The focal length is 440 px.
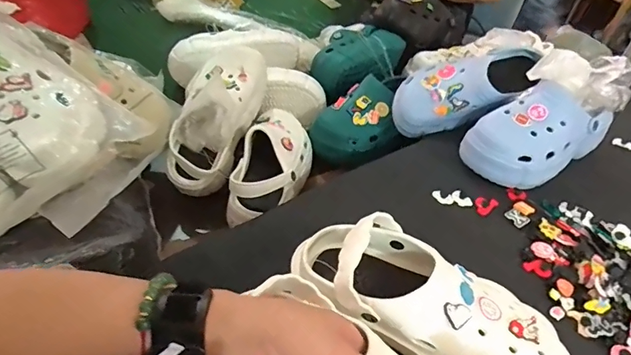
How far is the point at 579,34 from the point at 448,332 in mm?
1175

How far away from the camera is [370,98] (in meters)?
0.766

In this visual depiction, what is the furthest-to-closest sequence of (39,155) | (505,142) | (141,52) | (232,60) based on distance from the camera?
1. (141,52)
2. (232,60)
3. (505,142)
4. (39,155)

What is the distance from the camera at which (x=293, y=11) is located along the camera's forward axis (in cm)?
117.1

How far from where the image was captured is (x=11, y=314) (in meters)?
0.290

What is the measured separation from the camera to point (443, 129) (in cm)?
73.4

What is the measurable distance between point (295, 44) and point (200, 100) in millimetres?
321

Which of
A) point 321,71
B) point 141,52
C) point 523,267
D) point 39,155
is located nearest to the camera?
point 39,155

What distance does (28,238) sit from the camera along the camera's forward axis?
0.469 m

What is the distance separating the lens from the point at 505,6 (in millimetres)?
1437

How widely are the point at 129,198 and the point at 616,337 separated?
0.592m

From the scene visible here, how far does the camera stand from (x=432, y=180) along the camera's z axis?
2.048ft

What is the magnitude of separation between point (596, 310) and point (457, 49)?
2.058ft

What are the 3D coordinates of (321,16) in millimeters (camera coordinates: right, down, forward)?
(16, -448, 1237)

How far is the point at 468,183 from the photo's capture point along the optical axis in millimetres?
630

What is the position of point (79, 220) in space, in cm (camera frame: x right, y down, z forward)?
(-26.8, 4.9, 49.9)

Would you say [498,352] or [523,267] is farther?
[523,267]

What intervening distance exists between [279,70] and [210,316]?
1.831 feet

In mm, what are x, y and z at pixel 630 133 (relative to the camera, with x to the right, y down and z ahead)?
(533, -74, 759)

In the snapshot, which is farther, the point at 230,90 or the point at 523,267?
the point at 230,90

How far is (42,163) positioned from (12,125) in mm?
45

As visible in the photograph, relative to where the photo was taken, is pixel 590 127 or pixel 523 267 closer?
pixel 523 267

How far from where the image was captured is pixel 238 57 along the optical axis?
0.705 metres
